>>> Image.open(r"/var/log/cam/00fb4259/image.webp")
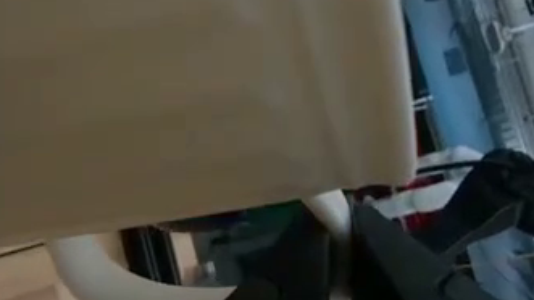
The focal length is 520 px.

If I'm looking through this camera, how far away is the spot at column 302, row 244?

0.3 ft

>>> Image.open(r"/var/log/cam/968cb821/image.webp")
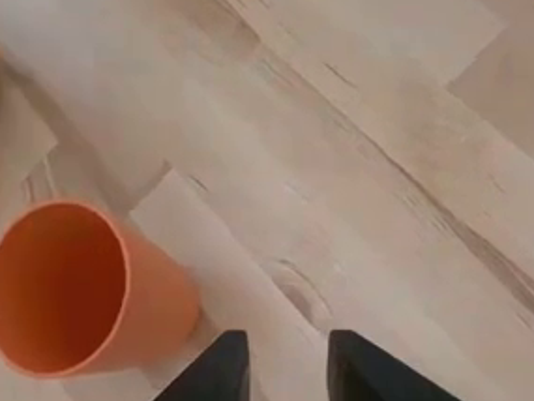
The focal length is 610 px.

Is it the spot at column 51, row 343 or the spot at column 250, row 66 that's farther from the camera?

the spot at column 250, row 66

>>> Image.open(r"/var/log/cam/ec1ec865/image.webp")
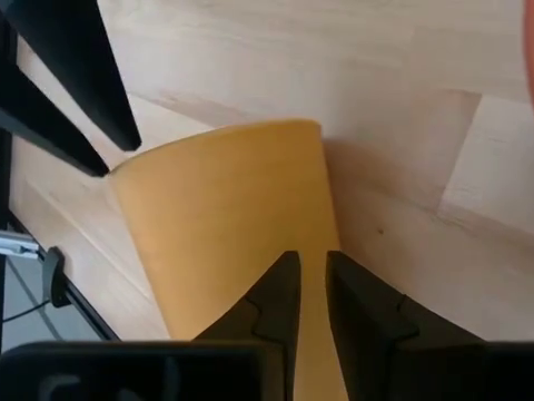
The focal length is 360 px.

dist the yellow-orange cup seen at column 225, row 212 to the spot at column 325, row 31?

0.3 ft

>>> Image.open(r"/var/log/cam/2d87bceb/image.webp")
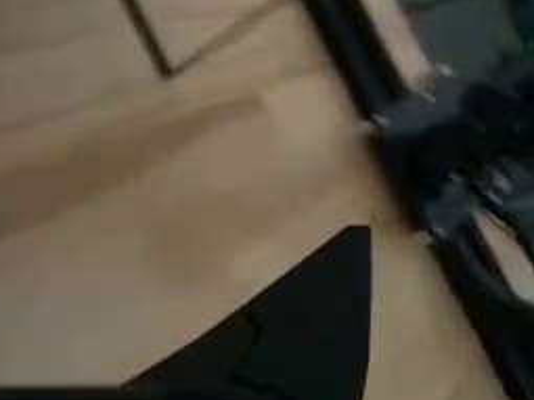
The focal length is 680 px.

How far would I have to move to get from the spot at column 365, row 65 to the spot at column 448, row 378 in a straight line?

0.9 ft

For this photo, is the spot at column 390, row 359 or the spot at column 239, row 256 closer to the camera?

the spot at column 239, row 256

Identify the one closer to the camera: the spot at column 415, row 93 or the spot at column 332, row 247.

the spot at column 332, row 247

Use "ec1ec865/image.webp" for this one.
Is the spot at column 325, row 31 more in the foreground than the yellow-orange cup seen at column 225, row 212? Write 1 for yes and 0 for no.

0

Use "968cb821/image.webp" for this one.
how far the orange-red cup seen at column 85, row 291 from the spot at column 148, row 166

0.3 ft

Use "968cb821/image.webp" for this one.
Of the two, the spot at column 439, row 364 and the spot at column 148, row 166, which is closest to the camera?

the spot at column 439, row 364

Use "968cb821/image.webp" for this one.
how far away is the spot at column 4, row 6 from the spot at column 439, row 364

1.3 ft

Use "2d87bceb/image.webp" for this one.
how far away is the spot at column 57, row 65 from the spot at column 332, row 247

1.1 ft

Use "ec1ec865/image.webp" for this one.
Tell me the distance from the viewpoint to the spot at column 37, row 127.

0.3 ft

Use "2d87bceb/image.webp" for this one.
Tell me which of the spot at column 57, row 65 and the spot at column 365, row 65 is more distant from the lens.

the spot at column 365, row 65

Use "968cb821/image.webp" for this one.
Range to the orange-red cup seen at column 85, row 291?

1.1 ft

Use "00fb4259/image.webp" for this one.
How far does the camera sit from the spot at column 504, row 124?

12.4 ft

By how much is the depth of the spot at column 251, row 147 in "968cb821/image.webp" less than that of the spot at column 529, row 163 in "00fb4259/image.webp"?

0.4 ft

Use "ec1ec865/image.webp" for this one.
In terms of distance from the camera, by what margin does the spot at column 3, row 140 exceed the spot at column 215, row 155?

1.1 ft

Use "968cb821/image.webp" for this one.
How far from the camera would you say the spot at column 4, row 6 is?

1.5 ft

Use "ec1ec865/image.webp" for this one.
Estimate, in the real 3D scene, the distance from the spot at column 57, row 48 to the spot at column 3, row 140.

1.4 ft

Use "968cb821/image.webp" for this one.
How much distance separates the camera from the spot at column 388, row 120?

1.1 ft

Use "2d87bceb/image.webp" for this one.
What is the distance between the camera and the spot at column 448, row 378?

1.8 ft

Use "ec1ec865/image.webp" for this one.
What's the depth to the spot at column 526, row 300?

0.4 ft

